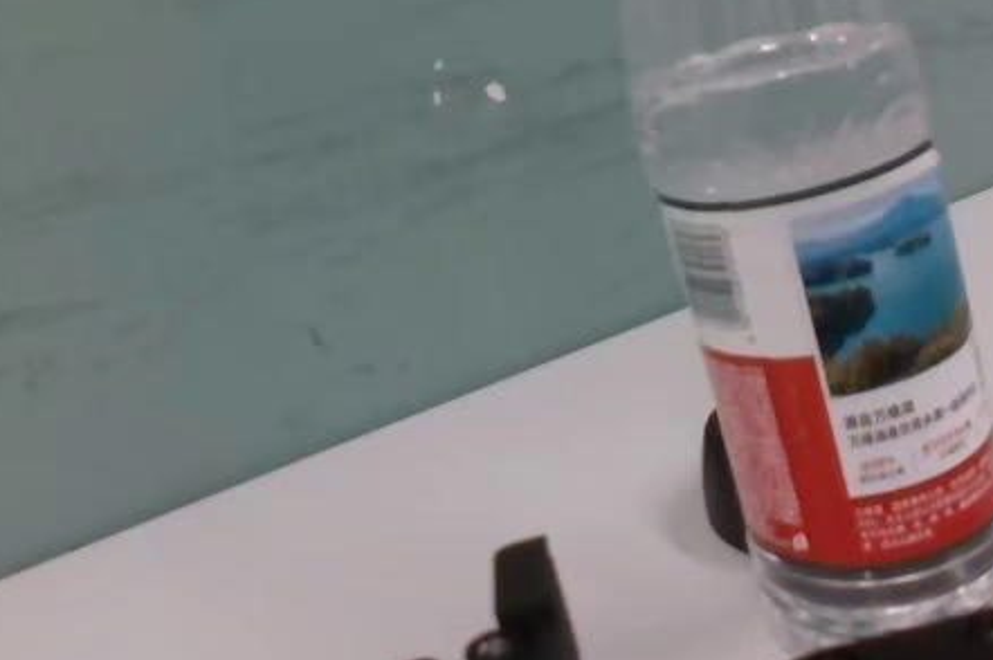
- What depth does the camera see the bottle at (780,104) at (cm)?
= 27.9
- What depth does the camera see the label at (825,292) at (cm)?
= 28.8
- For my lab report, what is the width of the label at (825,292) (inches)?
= 2.3
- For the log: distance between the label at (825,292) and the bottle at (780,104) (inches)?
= 1.6
